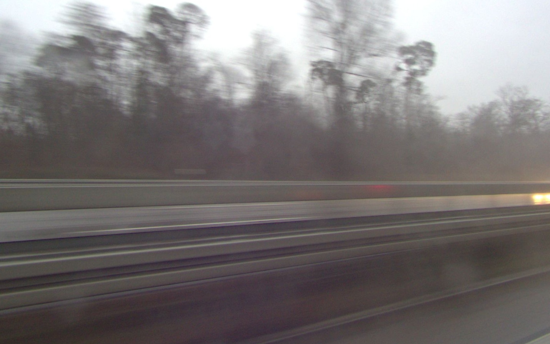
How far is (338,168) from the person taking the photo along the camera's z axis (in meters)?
40.3

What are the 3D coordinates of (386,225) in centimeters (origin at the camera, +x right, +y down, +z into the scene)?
(131, 61, 463)

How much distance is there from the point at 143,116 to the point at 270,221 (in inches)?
1883

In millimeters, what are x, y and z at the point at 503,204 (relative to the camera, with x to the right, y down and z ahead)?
(4322, 590, 7635)

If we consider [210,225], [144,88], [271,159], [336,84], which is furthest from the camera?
[144,88]

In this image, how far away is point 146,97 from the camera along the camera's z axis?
1917 inches

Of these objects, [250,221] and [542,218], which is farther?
[542,218]

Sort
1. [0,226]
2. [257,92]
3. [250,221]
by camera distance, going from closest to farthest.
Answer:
1. [0,226]
2. [250,221]
3. [257,92]

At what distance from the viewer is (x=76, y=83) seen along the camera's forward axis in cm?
3013

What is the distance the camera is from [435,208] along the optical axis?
270 inches

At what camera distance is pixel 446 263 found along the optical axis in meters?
5.40

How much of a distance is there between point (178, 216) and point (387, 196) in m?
2.88

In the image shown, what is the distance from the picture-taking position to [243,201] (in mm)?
3919

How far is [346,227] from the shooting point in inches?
197

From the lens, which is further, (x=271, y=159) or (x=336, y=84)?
(x=336, y=84)

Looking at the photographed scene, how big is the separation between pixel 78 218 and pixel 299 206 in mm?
2371

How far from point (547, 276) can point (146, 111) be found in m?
48.4

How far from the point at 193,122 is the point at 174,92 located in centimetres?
397

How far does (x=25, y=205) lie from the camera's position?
2.70 metres

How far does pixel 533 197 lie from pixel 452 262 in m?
4.38

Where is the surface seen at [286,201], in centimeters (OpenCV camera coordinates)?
(12, 32, 427)

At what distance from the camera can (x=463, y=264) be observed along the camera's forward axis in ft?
17.9

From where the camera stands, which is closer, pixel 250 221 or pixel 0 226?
pixel 0 226
